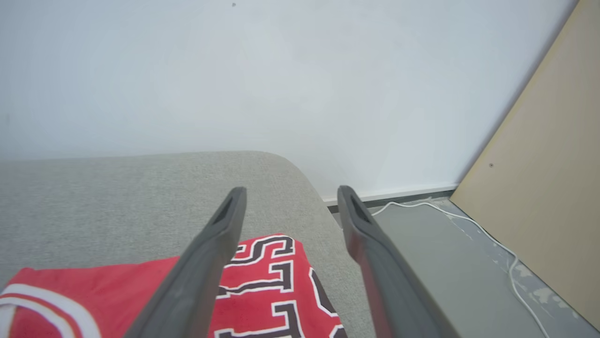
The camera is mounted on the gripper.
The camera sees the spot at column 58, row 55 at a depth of 328 mm.
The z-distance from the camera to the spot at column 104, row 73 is 363 mm.
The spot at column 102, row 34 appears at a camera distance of 335 mm.
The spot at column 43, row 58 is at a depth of 322 mm.
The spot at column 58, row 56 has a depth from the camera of 328 mm.
